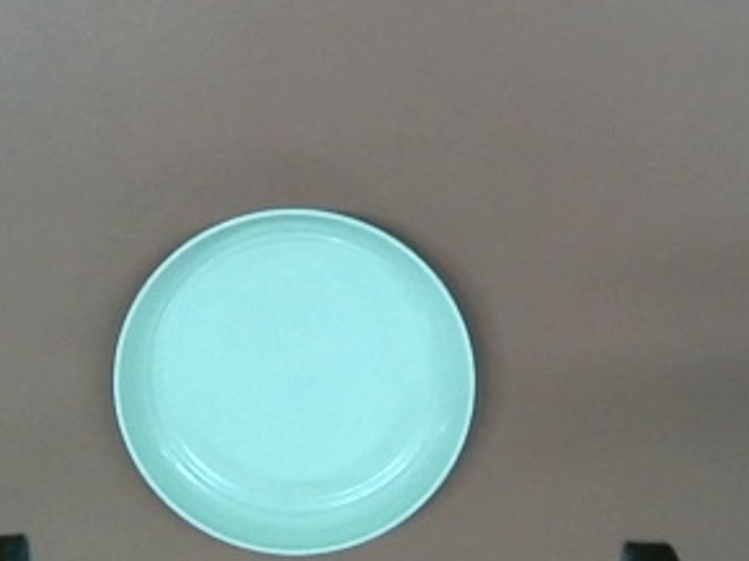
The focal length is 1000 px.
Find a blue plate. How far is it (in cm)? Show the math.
Position in the image: (295, 365)
Edges: (114, 382), (473, 382)
Span in the image = 473 − 114 = 359 px
Physical span ≈ 19.8 cm
Distance from the camera = focal length × physical span / span in the image = 1000 × 19.8 / 359 = 55.2 cm
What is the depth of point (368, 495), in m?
0.57
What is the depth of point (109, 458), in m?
0.58
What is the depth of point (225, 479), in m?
0.57
